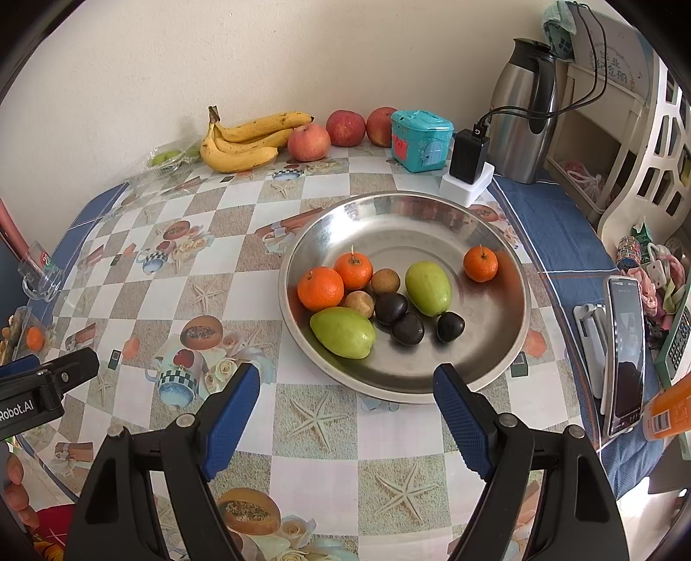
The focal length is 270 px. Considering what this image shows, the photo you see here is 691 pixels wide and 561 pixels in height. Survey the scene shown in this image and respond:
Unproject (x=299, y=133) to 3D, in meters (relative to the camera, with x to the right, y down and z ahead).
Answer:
(-0.072, -0.266, 0.368)

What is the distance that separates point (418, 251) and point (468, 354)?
12.5 centimetres

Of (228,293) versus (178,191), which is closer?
(228,293)

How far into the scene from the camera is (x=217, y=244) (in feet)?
1.012

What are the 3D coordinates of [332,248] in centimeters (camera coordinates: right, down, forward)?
(-1.2, -5.2, 28.2)

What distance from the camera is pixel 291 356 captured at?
0.729ft

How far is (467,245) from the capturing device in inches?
10.75

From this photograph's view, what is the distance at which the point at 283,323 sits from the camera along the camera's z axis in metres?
0.241

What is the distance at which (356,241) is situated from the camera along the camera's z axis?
29.1 centimetres

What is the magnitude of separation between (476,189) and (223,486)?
0.436 m

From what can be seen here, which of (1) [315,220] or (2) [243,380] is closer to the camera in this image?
(2) [243,380]

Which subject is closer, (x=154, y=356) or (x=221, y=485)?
(x=221, y=485)

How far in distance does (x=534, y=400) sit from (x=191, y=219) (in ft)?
1.595

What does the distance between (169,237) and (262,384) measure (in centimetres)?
28.3

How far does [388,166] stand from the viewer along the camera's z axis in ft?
1.259

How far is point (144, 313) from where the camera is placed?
25.7 cm

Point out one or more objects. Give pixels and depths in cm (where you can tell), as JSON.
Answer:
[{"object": "teal box", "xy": [421, 140], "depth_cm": 32.1}, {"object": "charger", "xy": [469, 158], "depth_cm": 27.5}, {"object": "steel flask", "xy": [512, 142], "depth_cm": 32.9}, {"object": "phone", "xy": [624, 354]}, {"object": "steel bowl", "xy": [488, 345], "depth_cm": 20.6}]

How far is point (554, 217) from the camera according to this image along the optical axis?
1.022ft
